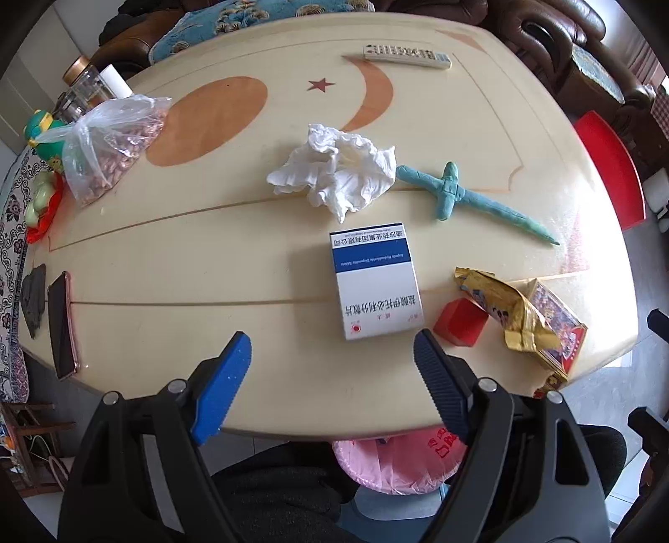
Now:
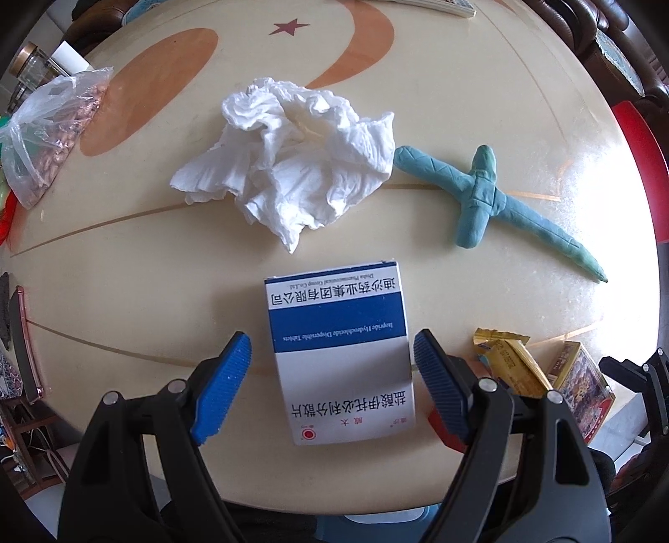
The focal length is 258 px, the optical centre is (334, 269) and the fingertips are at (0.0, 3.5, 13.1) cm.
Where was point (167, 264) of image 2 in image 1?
[250, 236]
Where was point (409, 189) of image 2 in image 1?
[405, 190]
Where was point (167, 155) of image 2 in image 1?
[245, 168]
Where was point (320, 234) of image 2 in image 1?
[356, 215]
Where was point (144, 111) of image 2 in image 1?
[215, 137]
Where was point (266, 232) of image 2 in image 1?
[325, 212]
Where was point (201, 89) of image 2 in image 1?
[263, 125]
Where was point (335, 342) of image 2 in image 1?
[371, 265]
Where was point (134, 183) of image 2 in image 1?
[216, 186]
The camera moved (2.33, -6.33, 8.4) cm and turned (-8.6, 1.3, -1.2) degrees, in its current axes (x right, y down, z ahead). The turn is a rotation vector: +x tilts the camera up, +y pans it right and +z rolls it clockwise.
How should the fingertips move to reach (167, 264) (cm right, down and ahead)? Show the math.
Same point in image 1: (250, 236)
Lens distortion: too large to triangulate
Depth by eye ≈ 13.8 cm
Right of the camera ≈ -10.6 cm
Down from the camera ≈ -0.3 cm
From the fingertips = (right, down, depth) − fingertips = (-10.6, -0.3, 13.8) − (0.0, 3.5, 13.1) = (-10.6, -3.8, 0.7) cm
If I closed now, would that point be between the fingertips? no
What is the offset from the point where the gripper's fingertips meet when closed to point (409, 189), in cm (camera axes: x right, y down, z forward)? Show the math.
Same point in image 1: (405, 190)
Lens distortion: too large to triangulate
Depth by eye ≈ 13.7 cm
Right of the camera ≈ 4.2 cm
Down from the camera ≈ -4.5 cm
From the fingertips = (right, down, depth) − fingertips = (4.2, -4.5, 13.7) − (0.0, 3.5, 13.1) = (4.2, -8.0, 0.6) cm
If I closed now, would that point be between the fingertips? no
